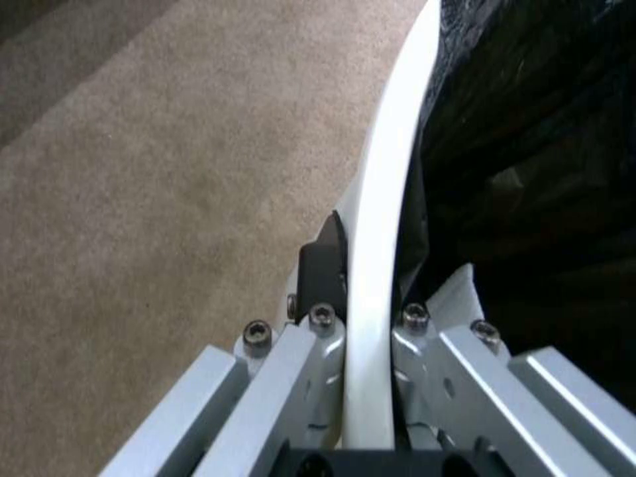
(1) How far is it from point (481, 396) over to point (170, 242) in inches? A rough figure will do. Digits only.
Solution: 17
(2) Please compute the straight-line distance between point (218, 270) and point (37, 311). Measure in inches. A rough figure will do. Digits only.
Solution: 8
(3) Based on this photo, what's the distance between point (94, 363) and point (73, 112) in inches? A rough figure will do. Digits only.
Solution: 11
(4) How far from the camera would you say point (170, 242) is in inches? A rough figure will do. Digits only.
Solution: 17
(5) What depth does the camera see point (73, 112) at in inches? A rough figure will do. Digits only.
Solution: 19
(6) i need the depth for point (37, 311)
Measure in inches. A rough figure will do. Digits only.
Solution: 14
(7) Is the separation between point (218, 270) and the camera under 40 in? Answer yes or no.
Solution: Yes
